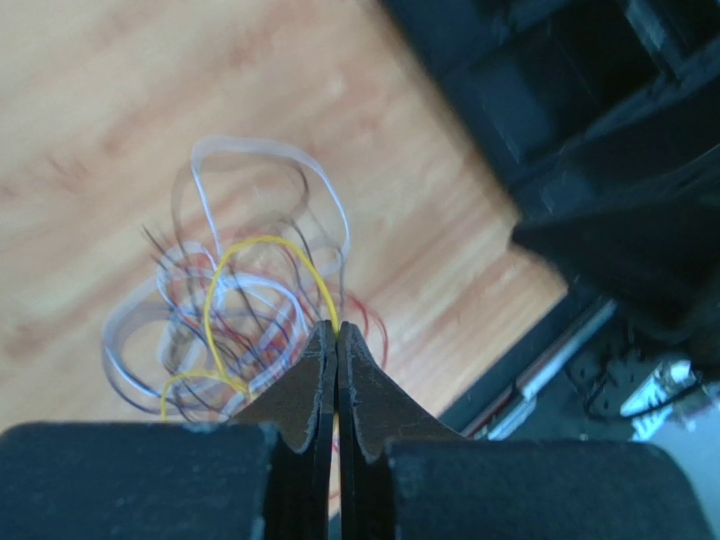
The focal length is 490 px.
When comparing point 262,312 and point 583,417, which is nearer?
point 262,312

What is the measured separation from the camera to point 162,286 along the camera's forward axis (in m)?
0.396

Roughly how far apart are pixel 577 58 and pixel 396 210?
0.261 metres

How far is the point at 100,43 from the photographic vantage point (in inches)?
15.81

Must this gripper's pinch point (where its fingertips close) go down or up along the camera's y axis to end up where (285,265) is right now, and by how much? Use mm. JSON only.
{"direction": "up", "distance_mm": 24}

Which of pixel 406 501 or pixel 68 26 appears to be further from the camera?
pixel 68 26

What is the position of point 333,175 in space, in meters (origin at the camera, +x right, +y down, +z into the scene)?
(-0.025, -0.086, 0.444)

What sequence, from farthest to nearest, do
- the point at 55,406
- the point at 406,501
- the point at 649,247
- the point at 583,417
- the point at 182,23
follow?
the point at 583,417, the point at 182,23, the point at 55,406, the point at 649,247, the point at 406,501

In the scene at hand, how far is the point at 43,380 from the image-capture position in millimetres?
367

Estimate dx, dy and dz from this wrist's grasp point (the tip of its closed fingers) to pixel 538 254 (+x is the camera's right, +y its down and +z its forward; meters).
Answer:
(0.089, -0.028, 0.080)

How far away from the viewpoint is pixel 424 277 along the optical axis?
18.00 inches

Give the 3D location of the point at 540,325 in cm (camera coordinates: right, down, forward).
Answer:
(17.8, 5.5, 48.7)

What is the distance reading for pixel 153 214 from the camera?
400 millimetres

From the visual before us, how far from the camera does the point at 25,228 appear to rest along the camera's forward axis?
373 mm

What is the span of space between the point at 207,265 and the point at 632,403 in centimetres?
43.8

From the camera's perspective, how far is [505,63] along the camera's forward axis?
0.500 meters

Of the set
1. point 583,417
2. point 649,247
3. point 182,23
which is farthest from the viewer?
point 583,417

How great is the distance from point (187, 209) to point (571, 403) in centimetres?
40.4

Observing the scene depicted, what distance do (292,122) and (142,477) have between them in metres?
0.437

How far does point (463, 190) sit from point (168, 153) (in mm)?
273

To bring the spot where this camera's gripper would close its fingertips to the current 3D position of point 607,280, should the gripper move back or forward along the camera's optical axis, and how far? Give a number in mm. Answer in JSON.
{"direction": "forward", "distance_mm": 67}

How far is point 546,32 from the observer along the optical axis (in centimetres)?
51.4

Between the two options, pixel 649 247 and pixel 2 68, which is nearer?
pixel 649 247

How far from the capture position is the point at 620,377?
491 millimetres

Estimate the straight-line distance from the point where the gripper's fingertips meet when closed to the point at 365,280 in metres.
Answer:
0.294

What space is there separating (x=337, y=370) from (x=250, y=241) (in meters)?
0.331

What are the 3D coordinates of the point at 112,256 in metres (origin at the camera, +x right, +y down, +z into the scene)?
(-0.203, -0.011, 0.389)
